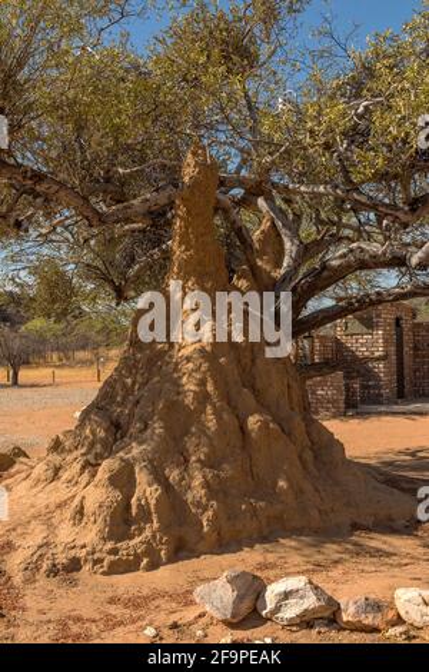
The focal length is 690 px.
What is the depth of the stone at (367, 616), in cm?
387.7
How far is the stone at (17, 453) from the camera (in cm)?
847.7
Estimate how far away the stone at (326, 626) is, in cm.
395.3
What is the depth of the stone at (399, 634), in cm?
377.7
